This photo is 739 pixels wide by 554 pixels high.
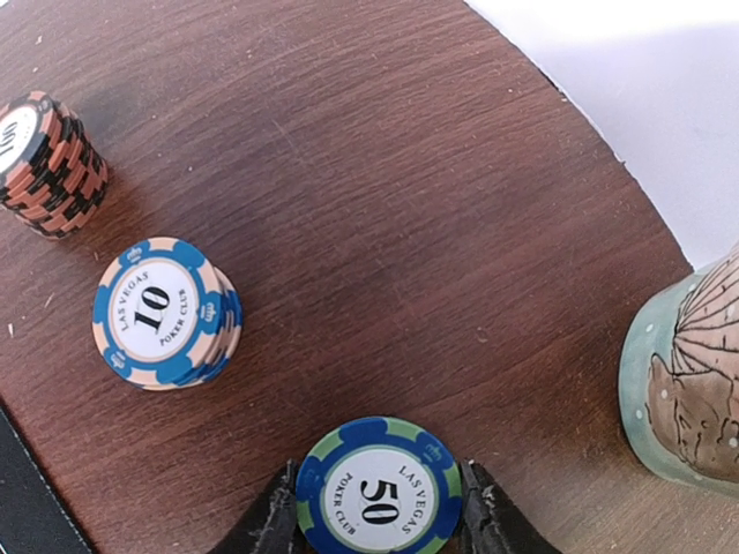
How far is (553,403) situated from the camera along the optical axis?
0.359 ft

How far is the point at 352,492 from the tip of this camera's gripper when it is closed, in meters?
0.014

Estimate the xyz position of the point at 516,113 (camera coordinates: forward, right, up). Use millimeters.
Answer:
(143, 57, 65)

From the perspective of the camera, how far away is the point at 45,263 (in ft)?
0.363

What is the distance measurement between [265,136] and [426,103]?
6.2 cm

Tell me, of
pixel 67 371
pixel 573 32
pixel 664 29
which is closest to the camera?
pixel 67 371

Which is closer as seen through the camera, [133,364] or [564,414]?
[133,364]

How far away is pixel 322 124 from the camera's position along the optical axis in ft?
0.440

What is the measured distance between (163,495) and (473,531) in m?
0.089

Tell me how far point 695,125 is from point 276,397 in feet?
0.735

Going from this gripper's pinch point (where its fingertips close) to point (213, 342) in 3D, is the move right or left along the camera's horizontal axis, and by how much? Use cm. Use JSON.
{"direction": "left", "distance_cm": 4.1}

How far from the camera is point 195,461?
0.319ft

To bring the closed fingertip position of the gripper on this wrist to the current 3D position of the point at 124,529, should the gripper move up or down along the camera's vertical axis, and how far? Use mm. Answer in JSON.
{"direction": "down", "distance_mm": 26}

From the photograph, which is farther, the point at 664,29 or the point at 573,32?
the point at 573,32

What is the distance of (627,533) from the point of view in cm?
9.6

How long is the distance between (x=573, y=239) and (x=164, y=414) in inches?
5.77

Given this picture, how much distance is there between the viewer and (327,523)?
0.256 feet

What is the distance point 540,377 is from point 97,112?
0.203 meters

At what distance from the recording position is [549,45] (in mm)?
196

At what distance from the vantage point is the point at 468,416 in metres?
0.107

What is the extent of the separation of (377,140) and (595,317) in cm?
9.8

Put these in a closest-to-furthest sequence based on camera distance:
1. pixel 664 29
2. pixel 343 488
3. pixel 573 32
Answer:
pixel 343 488, pixel 664 29, pixel 573 32

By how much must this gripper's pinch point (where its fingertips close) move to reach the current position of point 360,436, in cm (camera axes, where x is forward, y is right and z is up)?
(-0.7, -0.5, 1.7)

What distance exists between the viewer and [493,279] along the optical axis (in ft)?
0.395

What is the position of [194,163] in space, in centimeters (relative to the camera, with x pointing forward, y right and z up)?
(12.6, -6.5, 4.0)

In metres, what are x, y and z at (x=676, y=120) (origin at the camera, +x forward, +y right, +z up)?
(0.151, 0.157, 0.080)

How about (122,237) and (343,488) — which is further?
(122,237)
